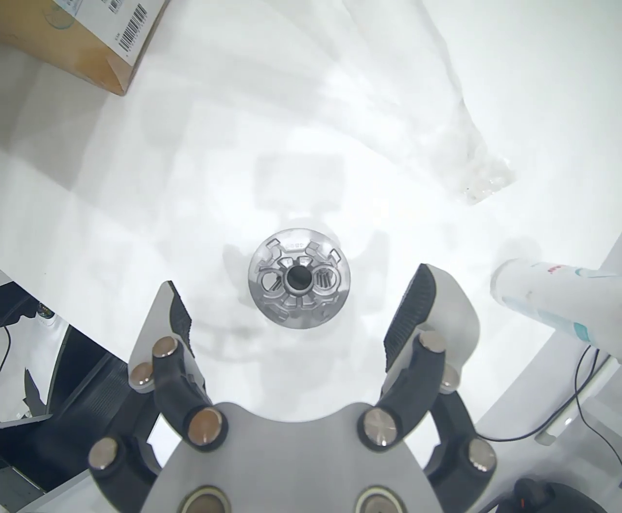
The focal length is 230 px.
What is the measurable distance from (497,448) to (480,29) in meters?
1.247

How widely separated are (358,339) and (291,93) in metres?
0.198

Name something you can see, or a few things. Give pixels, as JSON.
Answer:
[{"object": "metal disc", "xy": [312, 303]}]

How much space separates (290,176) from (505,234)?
0.167 m

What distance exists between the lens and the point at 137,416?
0.075 metres

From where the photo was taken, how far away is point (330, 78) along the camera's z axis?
6.24 inches

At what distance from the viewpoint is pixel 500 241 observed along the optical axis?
16.7cm

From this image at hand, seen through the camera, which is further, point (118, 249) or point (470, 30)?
point (118, 249)

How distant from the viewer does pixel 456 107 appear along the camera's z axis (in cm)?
15.4

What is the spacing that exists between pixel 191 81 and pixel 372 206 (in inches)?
6.63

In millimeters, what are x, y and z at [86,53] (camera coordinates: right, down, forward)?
(-139, -136, 129)

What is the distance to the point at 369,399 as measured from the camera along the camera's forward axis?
20.0cm

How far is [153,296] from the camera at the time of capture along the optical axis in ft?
0.666

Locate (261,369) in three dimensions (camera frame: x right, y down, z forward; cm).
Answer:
(-3.7, 9.5, 20.6)

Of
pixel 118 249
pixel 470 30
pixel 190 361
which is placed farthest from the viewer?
pixel 118 249

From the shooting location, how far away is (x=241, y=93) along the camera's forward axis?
0.166m

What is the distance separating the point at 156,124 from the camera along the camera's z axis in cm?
17.6

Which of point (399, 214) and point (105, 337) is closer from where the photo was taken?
point (399, 214)
